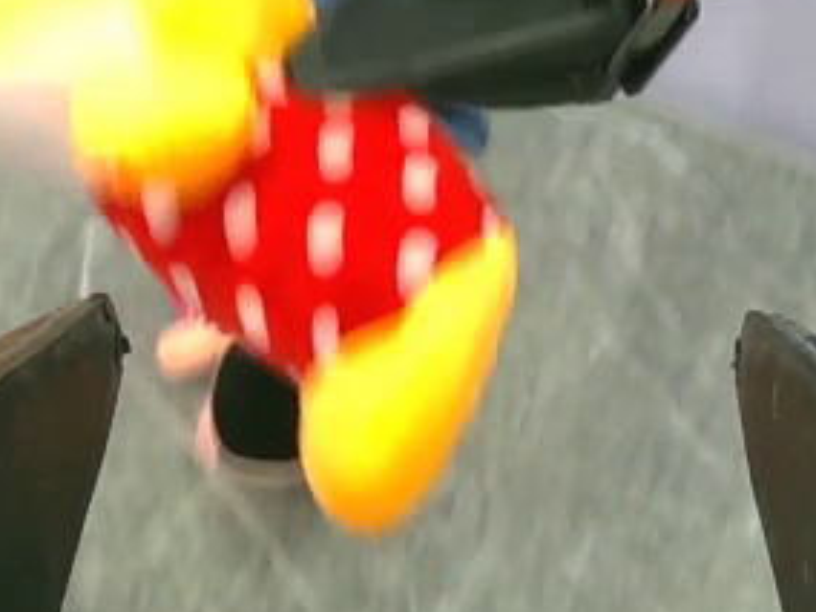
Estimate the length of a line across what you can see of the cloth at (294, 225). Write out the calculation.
Real size ≈ 7.4 cm
Opposite edges: (181, 311), (436, 119)
Size in the image = √((436 − 181)² + (311 − 119)²) = 319 px
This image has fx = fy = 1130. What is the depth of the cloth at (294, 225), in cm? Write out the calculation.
Depth = focal length × real size ÷ size in the image = 1130 × 7.4 ÷ 319 = 26.2 cm
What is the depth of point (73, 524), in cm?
13.4
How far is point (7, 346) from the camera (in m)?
0.125
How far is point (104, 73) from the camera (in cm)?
22.7
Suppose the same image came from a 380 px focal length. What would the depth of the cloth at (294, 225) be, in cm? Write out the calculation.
Depth = focal length × real size ÷ size in the image = 380 × 7.4 ÷ 319 = 8.8 cm
